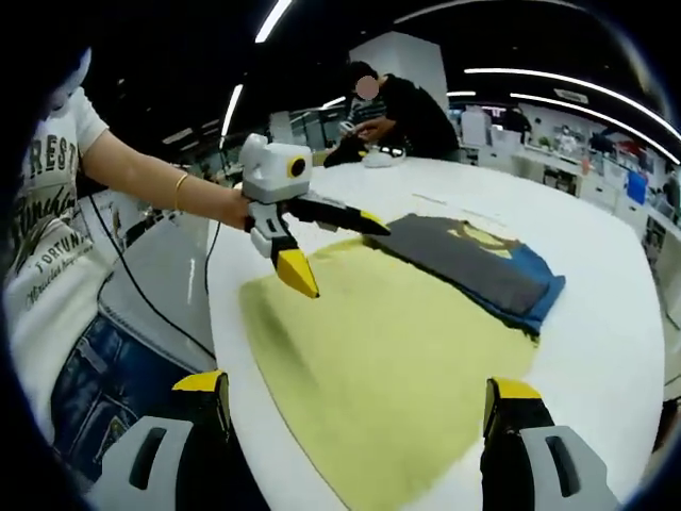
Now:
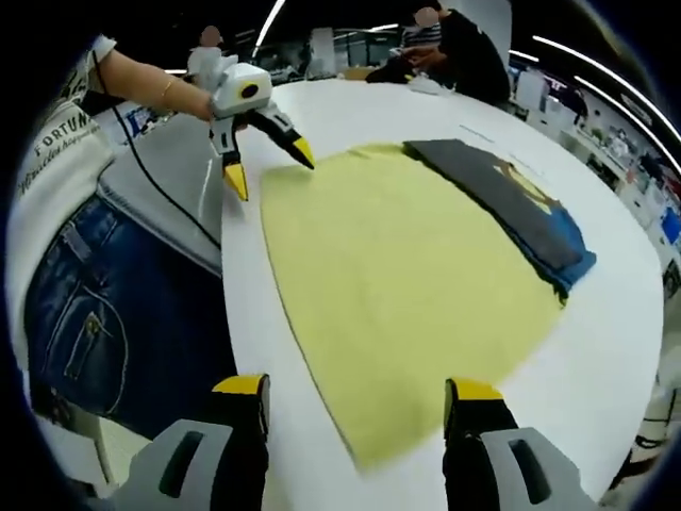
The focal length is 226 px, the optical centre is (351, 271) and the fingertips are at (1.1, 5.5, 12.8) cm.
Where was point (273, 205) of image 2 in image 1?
[254, 319]
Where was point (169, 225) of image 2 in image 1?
[166, 341]
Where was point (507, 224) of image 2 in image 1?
[468, 289]
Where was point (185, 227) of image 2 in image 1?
[180, 342]
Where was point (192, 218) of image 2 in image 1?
[184, 333]
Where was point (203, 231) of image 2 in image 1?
[197, 343]
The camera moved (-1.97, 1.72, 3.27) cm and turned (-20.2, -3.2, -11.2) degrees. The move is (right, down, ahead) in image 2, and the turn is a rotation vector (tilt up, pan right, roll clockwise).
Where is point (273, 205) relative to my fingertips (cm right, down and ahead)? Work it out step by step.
In image 1: (254, 319)
Lens distortion: too large to triangulate
Estimated depth ≈ 25.8 cm
Right of the camera ≈ -9.6 cm
Down from the camera ≈ -8.0 cm
From the fingertips = (right, down, depth) - fingertips = (-9.6, -8.0, 25.8) - (1.1, 5.5, 12.8) = (-10.7, -13.5, 13.0) cm
Is that point where the fingertips would close? no
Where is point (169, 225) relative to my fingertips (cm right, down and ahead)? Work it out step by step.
In image 1: (166, 341)
Lens distortion: too large to triangulate
Estimated depth ≈ 17.3 cm
Right of the camera ≈ -18.7 cm
Down from the camera ≈ -4.7 cm
From the fingertips = (right, down, depth) - fingertips = (-18.7, -4.7, 17.3) - (1.1, 5.5, 12.8) = (-19.8, -10.2, 4.5) cm
Is that point where the fingertips would close? no
